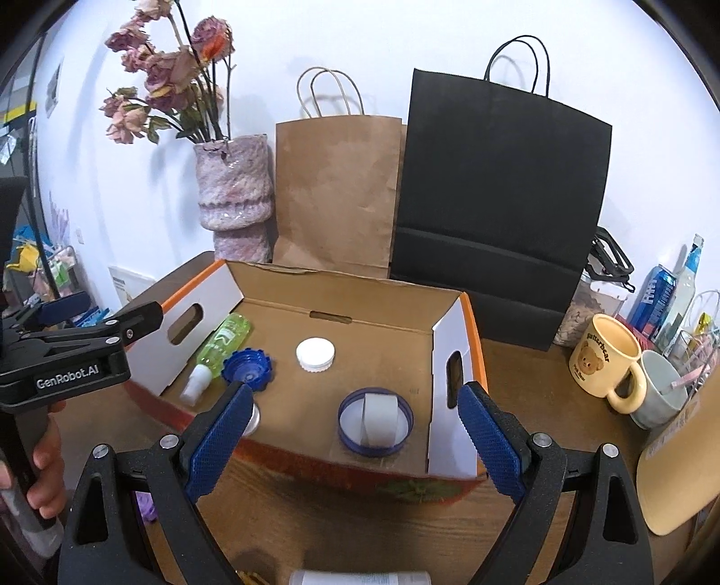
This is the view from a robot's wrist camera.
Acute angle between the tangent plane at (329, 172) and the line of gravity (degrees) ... 8
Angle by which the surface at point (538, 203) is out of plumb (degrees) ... 1
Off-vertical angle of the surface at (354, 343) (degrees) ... 89
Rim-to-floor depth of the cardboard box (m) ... 0.067
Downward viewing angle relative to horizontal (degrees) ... 31
